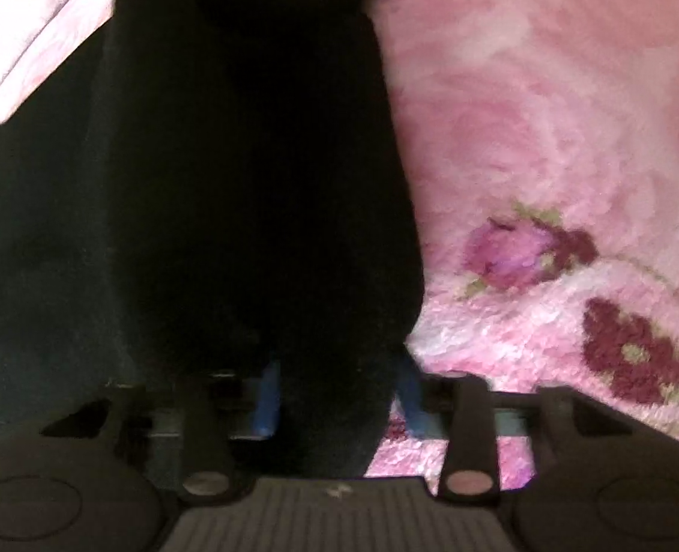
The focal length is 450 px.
### Find the distance between point (549,54) and the camera. Report lengths in cm. Format: JSON
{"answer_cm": 15.2}

### Say the depth of the pink rose blanket near (588,116). Report lengths in cm. Format: JSON
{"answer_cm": 14.2}

### Can you tell how far point (669,280) is from the camera? Report lengths in cm. Format: JSON
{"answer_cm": 12.0}

### What's the z-distance of point (641,343) from the camera? Report lengths in cm. Format: JSON
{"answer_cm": 12.1}

